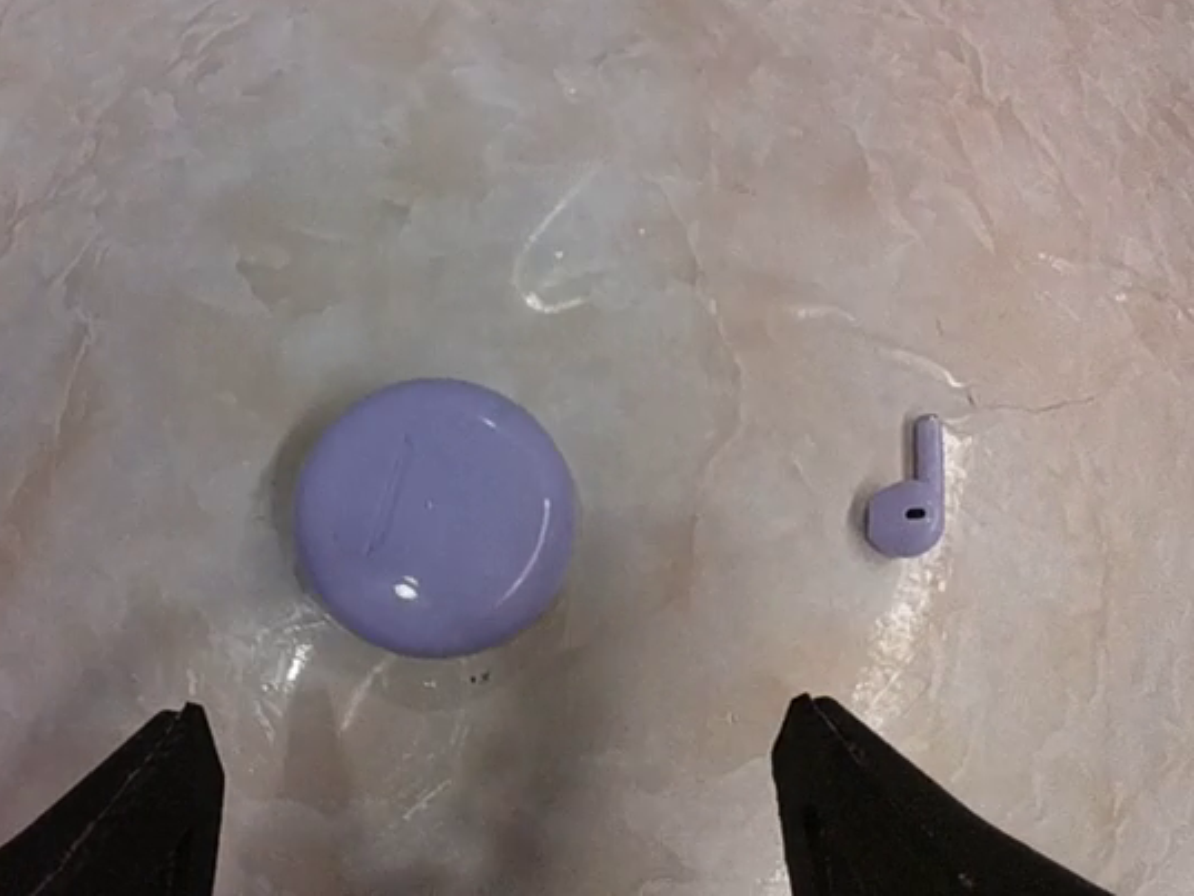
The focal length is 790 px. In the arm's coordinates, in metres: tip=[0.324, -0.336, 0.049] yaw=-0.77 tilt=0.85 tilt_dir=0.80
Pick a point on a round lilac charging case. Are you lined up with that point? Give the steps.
Round lilac charging case: at (434, 501)
Going straight down, the gripper lands at: (492, 730)
Offset right in the image: about -0.009 m
Offset up in the image: about 0.039 m
Image right, in the arm's axes = (cos(yaw), sin(yaw)) = (cos(-0.77), sin(-0.77)) = (0.718, -0.696)
Image up, in the arm's axes = (-sin(yaw), cos(yaw)) = (0.696, 0.718)
Move = offset right * image right + offset up * image up = -0.009 * (0.718, -0.696) + 0.039 * (0.696, 0.718) = (0.021, 0.034) m
Goal = tip + move = (0.324, -0.336) + (0.021, 0.034) = (0.345, -0.302) m
Distance to move = sqrt(0.021^2 + 0.034^2) = 0.040 m
Lined up (within 0.02 m)? 0.040 >= 0.02, so no
